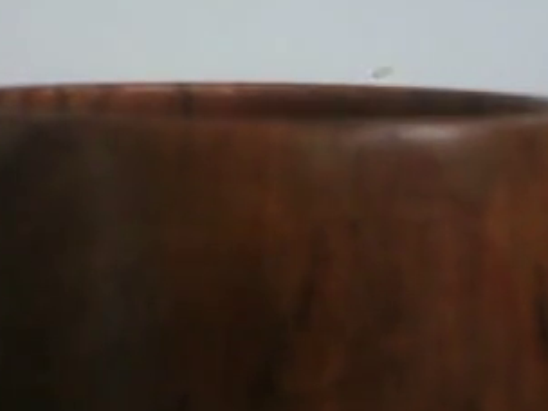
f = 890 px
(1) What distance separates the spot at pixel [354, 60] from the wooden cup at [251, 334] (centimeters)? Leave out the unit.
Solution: 17
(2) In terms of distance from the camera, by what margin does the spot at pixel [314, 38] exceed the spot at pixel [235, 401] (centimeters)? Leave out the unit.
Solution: 16
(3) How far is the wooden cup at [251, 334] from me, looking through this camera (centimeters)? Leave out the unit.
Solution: 7
